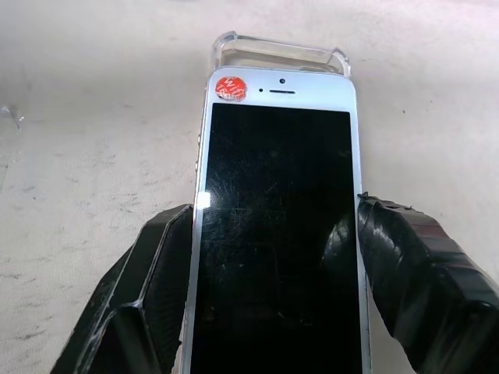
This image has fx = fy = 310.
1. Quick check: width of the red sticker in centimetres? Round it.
The red sticker: about 1 centimetre.
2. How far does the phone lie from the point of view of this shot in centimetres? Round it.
Depth: 10 centimetres.
